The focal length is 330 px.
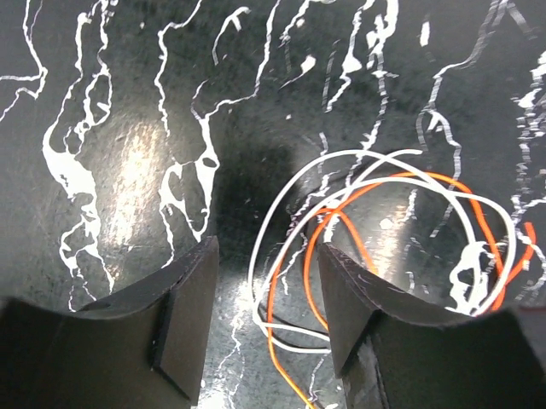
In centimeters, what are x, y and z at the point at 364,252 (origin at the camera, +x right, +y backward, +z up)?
(4.8, -17.6, -2.4)

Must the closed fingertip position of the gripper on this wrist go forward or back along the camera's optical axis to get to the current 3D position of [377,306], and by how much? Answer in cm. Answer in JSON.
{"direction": "back", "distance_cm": 6.7}

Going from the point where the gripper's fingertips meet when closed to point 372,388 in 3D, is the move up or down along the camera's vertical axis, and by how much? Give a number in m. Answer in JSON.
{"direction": "down", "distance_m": 0.019}

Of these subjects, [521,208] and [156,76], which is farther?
[521,208]

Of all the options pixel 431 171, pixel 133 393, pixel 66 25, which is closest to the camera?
pixel 133 393

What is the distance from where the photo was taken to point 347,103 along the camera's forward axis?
16.1cm

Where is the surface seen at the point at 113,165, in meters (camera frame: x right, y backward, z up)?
(-0.075, -0.154, 0.020)

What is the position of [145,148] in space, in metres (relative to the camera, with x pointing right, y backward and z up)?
(-0.060, -0.154, 0.027)

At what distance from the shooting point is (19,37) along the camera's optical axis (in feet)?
0.458

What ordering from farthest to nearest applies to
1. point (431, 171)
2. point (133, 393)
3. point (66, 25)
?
point (431, 171), point (66, 25), point (133, 393)

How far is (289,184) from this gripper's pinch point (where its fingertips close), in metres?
0.036

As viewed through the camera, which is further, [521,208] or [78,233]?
[521,208]

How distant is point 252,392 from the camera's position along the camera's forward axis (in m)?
0.186

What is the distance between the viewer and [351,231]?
6.69 inches

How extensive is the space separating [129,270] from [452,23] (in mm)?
200

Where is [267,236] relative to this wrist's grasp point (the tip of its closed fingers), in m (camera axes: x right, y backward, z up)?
(-0.002, -0.020, 0.005)

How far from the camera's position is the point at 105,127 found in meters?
0.151

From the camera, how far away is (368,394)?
73 mm

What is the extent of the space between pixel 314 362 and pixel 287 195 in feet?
0.318

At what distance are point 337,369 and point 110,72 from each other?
0.149 meters

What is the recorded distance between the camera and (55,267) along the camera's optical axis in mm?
160

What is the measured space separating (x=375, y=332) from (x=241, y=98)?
0.406ft

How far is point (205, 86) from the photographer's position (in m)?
0.152

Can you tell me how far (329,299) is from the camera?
0.106m

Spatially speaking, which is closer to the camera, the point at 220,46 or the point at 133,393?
the point at 133,393

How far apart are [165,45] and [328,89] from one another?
0.252 feet

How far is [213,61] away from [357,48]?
68 millimetres
